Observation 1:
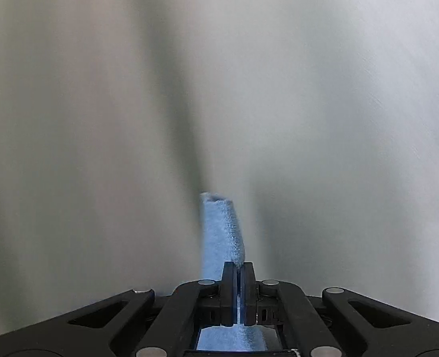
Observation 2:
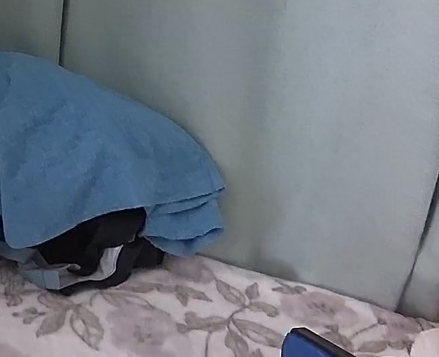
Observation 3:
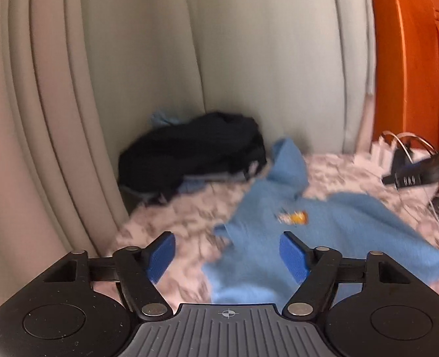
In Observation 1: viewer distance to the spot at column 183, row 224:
11.8 in
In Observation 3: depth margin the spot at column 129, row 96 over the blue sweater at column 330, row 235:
8.8 in
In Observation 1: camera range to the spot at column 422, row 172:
5.2 in
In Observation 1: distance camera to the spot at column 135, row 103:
11.1 in
